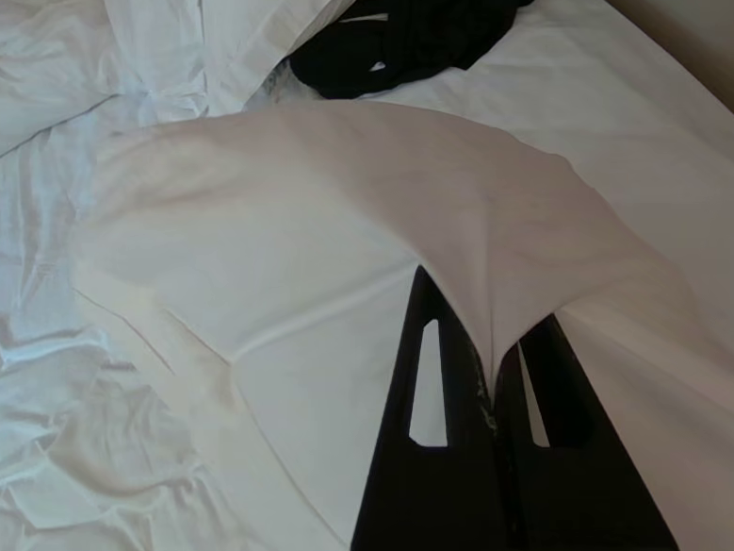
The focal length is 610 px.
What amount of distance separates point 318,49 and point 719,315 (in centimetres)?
67.0

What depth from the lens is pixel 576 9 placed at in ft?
2.833

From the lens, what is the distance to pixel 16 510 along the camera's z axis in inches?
31.32

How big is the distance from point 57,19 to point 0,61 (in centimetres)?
11.7

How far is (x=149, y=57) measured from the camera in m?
0.990

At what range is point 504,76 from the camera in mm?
844

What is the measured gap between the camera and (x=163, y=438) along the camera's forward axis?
76.2 centimetres

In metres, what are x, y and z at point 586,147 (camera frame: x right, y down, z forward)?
(0.276, -0.161, 0.741)

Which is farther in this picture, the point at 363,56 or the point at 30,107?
the point at 30,107

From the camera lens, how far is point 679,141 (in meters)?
0.695

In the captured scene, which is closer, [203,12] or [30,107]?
[203,12]

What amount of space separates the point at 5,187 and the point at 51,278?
26.2 centimetres

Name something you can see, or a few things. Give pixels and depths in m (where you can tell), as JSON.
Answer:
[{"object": "black garment", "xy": [410, 25], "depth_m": 0.882}, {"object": "white pillow", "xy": [315, 220]}]

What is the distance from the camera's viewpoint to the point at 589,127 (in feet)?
2.473

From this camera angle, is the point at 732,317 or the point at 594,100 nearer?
the point at 732,317

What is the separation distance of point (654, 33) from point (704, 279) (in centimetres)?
44.8

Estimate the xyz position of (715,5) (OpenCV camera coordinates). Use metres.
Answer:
(0.439, -0.342, 0.724)

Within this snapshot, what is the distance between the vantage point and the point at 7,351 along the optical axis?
0.937m
